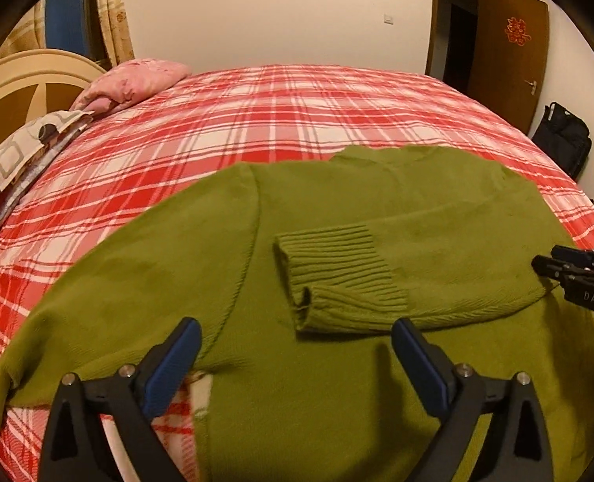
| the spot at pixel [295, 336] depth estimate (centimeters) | 11.4 |
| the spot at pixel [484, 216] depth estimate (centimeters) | 18.0 |
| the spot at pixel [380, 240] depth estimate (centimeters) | 15.6 |
